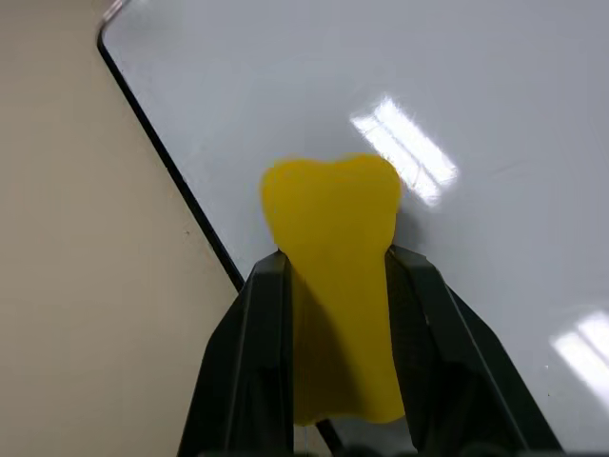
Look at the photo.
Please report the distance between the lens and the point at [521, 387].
approx. 2.4 inches

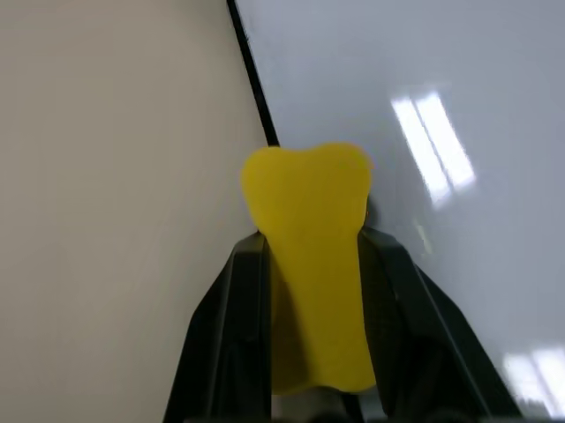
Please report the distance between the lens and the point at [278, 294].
approx. 3.5 inches

